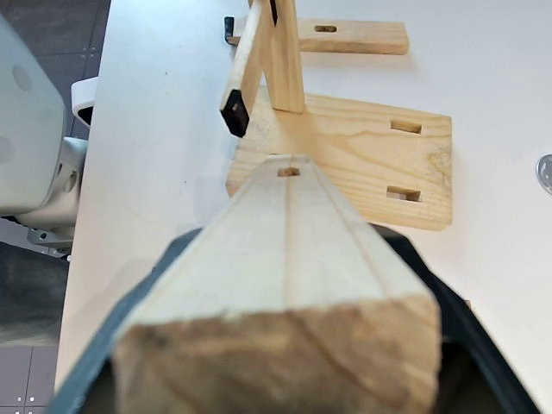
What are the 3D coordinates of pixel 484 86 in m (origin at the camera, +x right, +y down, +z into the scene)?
(0.268, -0.174, 0.344)

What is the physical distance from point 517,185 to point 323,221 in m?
0.350

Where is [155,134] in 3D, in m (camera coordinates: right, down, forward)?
(-0.149, -0.100, 0.311)

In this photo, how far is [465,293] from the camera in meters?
0.272

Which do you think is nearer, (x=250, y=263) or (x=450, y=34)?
(x=250, y=263)

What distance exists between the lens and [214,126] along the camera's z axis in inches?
12.44

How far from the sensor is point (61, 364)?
24.5 cm

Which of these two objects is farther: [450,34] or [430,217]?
[450,34]

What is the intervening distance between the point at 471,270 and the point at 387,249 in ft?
0.912

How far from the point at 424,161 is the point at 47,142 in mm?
369

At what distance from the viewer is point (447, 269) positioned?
278 millimetres

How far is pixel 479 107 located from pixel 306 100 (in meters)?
0.227

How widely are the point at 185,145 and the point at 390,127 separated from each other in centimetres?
23.6

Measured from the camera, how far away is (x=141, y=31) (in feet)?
1.158

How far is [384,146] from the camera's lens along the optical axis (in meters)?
0.287

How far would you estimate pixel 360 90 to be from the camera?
0.336 metres

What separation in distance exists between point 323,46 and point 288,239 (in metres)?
0.362

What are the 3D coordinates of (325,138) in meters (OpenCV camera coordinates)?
(0.049, -0.089, 0.289)

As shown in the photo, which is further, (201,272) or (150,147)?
(150,147)

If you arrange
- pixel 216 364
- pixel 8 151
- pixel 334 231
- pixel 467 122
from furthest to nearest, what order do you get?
pixel 467 122, pixel 8 151, pixel 334 231, pixel 216 364

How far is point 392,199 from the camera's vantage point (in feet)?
0.894

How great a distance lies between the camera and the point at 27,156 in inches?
8.41

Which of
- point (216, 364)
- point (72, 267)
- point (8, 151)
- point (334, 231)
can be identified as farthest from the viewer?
point (72, 267)
